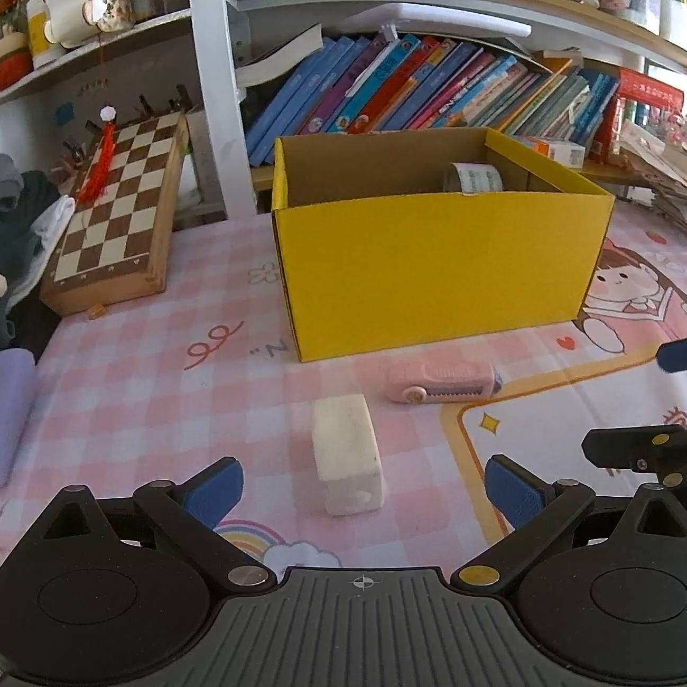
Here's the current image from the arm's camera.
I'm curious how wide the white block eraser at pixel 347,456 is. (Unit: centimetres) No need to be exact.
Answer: The true width of the white block eraser at pixel 347,456 is 3cm.
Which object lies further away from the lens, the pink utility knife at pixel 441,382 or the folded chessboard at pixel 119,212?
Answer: Ranking the pink utility knife at pixel 441,382 and the folded chessboard at pixel 119,212 by depth, the farther comes out as the folded chessboard.
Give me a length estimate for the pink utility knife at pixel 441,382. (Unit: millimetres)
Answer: Physically, the pink utility knife at pixel 441,382 is about 71mm in length.
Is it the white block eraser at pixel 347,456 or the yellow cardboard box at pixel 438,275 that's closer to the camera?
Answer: Checking the white block eraser at pixel 347,456 against the yellow cardboard box at pixel 438,275, the one with less depth is the white block eraser.
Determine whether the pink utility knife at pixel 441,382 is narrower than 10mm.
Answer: no
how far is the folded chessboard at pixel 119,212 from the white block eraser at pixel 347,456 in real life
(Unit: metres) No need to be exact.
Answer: Measured in 3D, the distance from the white block eraser at pixel 347,456 to the folded chessboard at pixel 119,212 is 0.37m.
